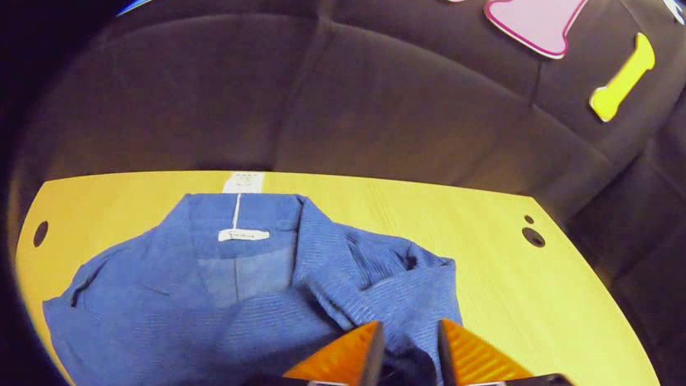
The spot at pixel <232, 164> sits 37.7 cm from the camera.
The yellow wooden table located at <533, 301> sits 24.1 cm from the camera.
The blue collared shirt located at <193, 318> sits 18.0 cm from the camera.
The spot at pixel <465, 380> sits 6.2 cm from the camera.
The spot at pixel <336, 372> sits 8.0 cm from the camera.
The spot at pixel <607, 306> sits 23.6 cm from the camera.
